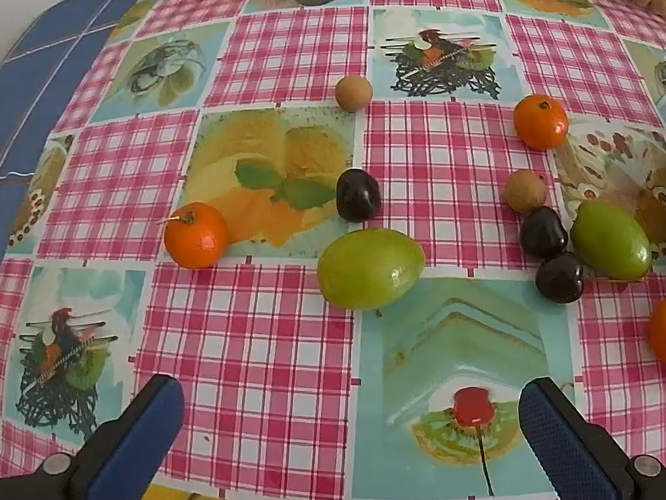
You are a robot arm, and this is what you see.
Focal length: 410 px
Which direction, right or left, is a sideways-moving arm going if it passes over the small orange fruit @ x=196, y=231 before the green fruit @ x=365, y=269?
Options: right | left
right

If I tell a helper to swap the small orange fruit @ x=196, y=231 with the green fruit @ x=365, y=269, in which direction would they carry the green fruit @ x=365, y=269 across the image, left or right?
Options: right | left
left

